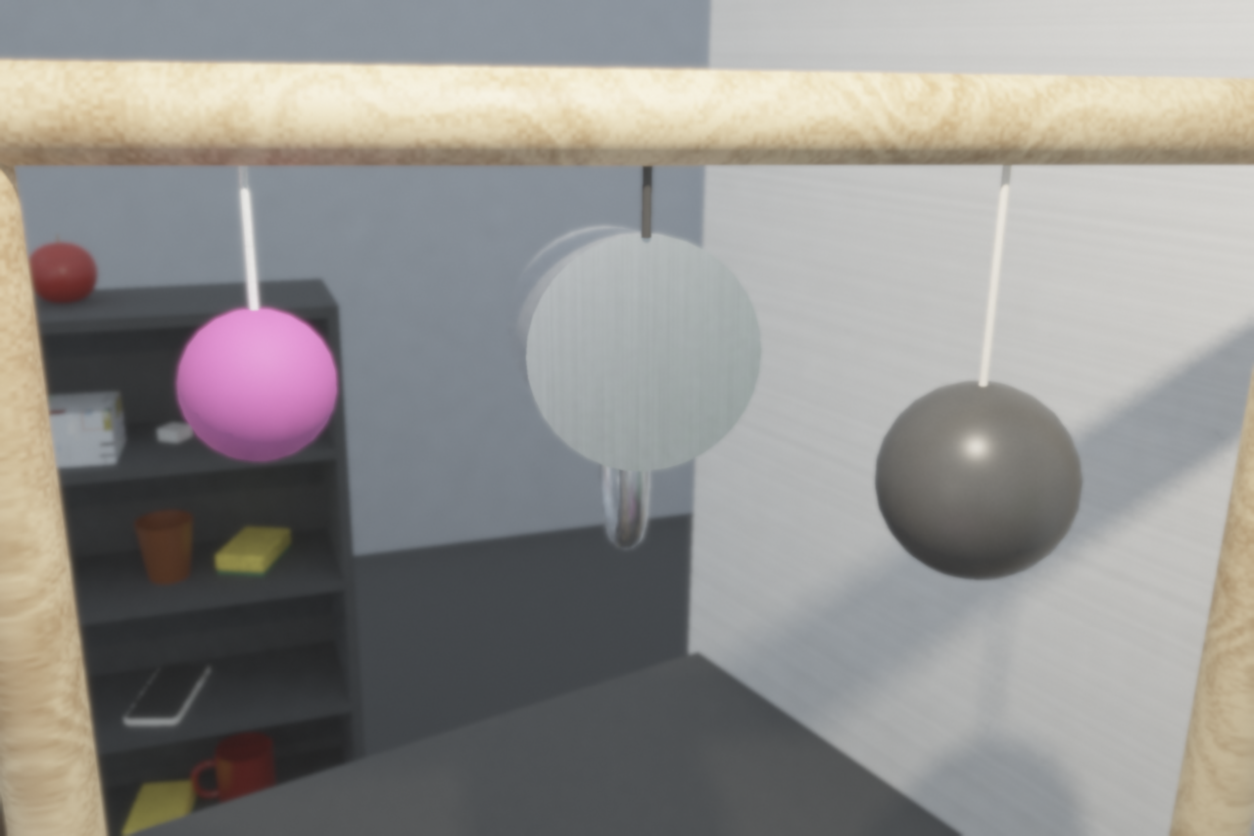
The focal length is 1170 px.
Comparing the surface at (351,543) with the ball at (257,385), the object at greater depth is the surface at (351,543).
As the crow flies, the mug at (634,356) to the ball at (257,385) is 4 inches.
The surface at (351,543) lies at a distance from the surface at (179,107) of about 53 inches.
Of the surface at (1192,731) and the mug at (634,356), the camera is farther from the surface at (1192,731).
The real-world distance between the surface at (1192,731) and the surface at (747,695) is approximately 17 inches.
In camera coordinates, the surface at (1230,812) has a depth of 17 inches.
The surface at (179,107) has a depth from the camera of 11 inches.
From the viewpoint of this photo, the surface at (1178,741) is 22 inches away.
